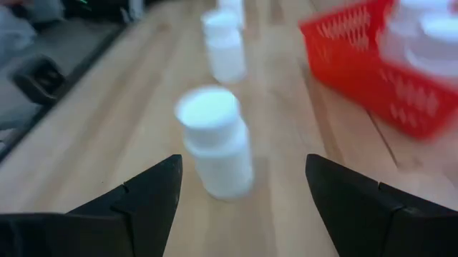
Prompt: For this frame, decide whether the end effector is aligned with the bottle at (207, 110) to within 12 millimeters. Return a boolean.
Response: false

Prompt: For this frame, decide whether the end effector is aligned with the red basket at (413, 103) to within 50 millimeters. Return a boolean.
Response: false

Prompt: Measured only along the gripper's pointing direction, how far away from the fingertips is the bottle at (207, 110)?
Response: about 32 millimeters

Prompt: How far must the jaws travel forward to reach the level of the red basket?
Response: about 57 millimeters

